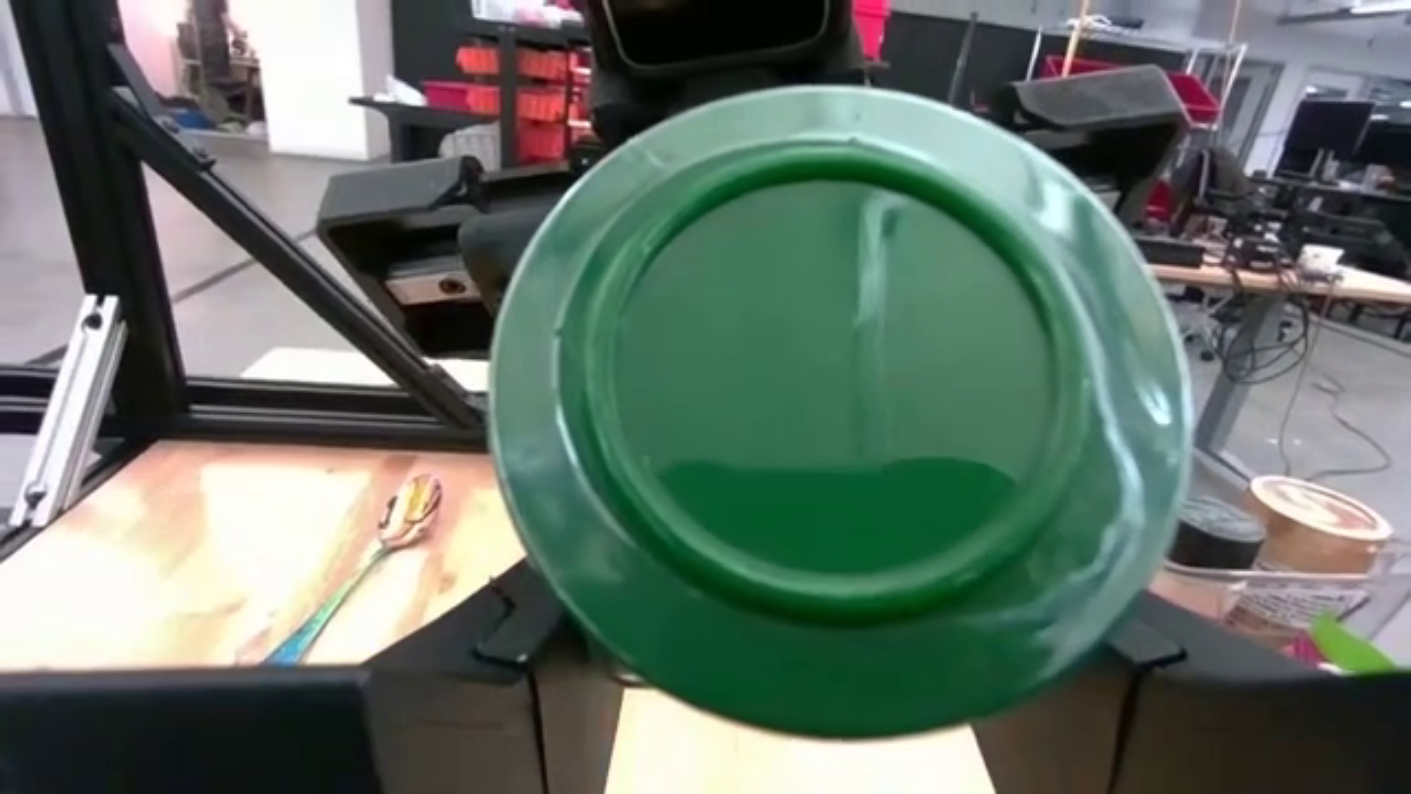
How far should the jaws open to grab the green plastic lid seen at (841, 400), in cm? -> It's about 6cm across.
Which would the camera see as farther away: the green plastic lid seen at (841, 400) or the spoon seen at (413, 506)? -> Farther: the spoon
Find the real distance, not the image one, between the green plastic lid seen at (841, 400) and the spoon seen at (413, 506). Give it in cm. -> approx 48cm
